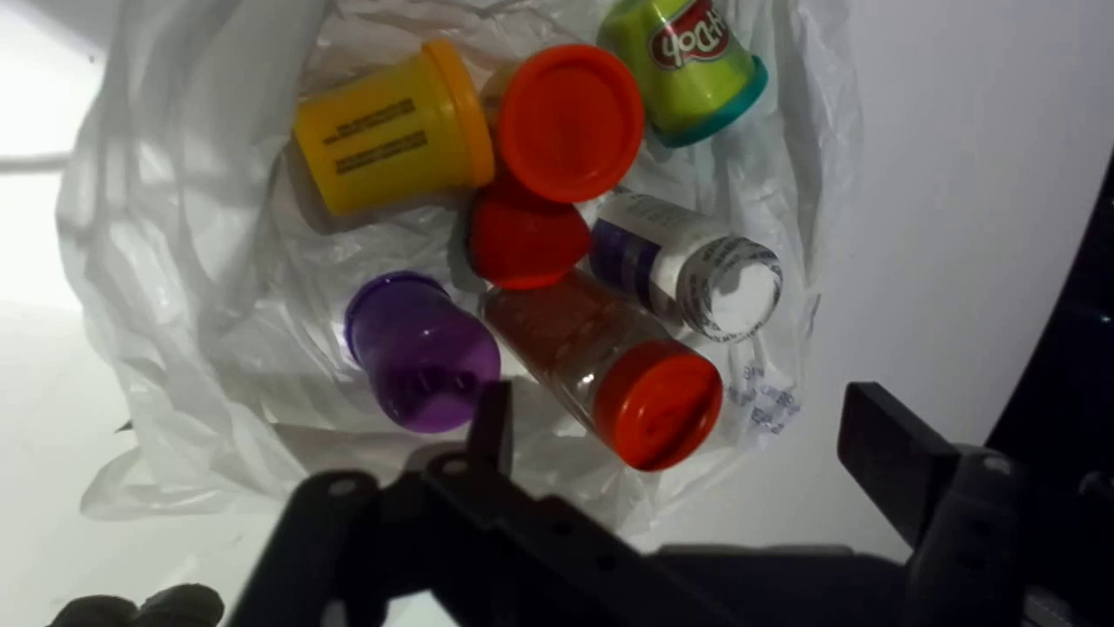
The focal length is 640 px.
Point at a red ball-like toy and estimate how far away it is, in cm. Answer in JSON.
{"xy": [526, 245], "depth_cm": 23.1}
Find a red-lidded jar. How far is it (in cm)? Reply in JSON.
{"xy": [662, 406], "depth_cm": 20.1}
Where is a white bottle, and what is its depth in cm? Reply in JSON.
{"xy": [649, 252], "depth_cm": 25.0}
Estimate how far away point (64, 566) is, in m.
0.240
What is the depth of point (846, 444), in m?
0.160
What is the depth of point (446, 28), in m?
0.227
